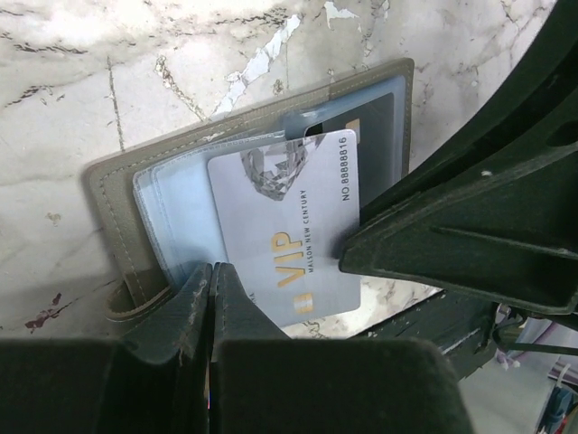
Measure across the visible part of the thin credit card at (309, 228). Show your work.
Real size: about 5.3 cm
Edge pixels: (225, 246), (357, 218)
Apparent size = sqrt((357 - 225)^2 + (246 - 218)^2) = 135 px
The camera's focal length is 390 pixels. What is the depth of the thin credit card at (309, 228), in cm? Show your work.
Depth = focal length * real size / apparent size = 390 * 5.3 / 135 = 15.3 cm
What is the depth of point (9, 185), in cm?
10.8
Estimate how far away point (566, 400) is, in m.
0.742
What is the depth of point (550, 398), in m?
0.749
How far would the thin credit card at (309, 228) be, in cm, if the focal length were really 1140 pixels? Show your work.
Depth = focal length * real size / apparent size = 1140 * 5.3 / 135 = 44.8 cm
